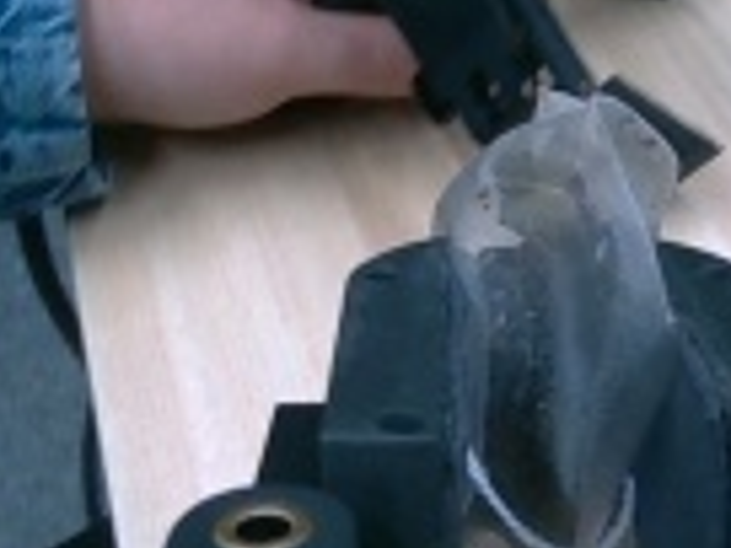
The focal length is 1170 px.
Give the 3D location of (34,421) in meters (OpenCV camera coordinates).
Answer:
(-0.325, 0.146, 1.182)

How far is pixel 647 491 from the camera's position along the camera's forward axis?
0.091 meters

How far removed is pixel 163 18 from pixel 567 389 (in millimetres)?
256

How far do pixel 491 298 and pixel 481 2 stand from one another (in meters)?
0.206

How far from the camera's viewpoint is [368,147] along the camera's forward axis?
362 millimetres

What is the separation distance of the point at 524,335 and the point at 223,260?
253 millimetres

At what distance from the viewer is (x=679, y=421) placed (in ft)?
0.277

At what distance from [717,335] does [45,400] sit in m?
1.169

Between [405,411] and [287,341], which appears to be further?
[287,341]

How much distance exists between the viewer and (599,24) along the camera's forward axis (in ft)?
1.251

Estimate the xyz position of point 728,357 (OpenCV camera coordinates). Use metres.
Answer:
(0.026, 0.006, 0.083)

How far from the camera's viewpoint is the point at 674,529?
0.085 metres

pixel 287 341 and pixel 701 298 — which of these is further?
pixel 287 341

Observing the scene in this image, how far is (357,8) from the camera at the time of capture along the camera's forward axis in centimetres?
33.0

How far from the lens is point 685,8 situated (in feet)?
1.239

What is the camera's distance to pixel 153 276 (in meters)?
0.344

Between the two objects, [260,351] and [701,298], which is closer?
[701,298]

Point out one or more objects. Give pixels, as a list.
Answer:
- crumpled clear sachet [550, 330]
